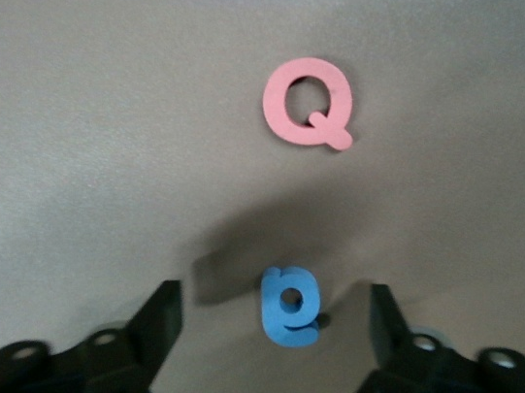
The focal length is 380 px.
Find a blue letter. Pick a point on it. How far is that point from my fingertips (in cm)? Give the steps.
Where the fingertips would meet: pixel (275, 306), depth ≈ 16.4 cm
Blue letter: pixel (290, 325), depth ≈ 15.4 cm
Ahead = object depth - fingertip depth = 15.4 - 16.4 = -1.0 cm
Right of the fingertips ≈ 0.7 cm
Down from the fingertips ≈ 0.4 cm
Distance = sqrt(ahead^2 + right^2 + down^2) = sqrt((-1.0)^2 + 0.7^2 + 0.4^2) = 1.3 cm
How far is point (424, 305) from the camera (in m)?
0.161
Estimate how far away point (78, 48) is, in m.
0.142
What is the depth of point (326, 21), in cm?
14.0
